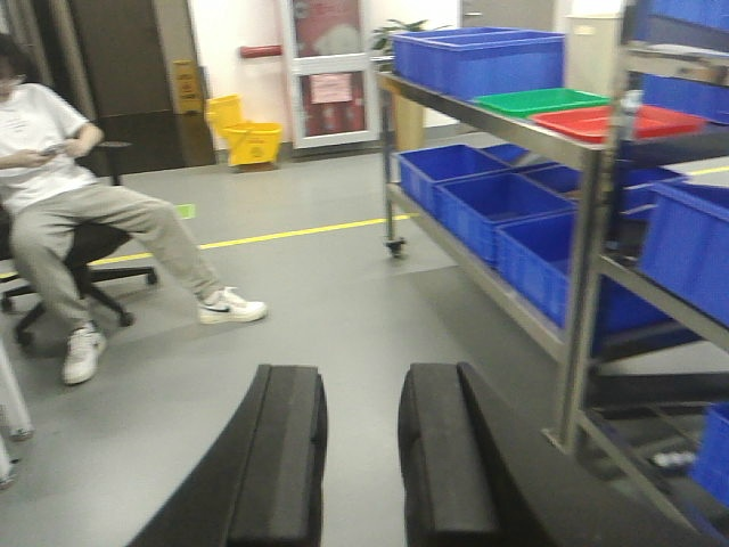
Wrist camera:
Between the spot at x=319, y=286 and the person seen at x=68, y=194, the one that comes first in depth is the person seen at x=68, y=194.
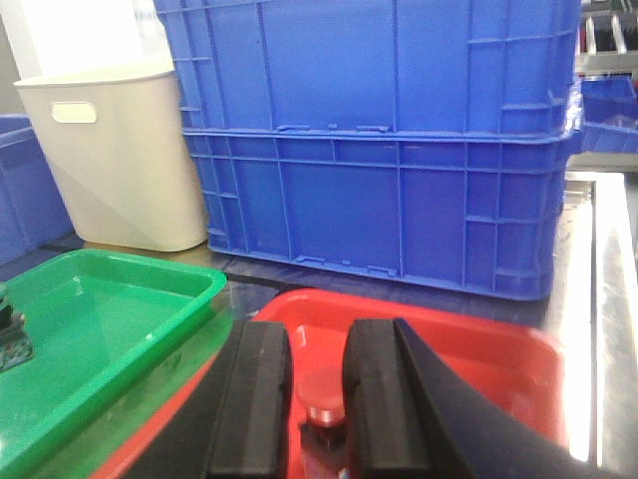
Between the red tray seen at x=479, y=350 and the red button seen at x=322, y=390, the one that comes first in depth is the red button.
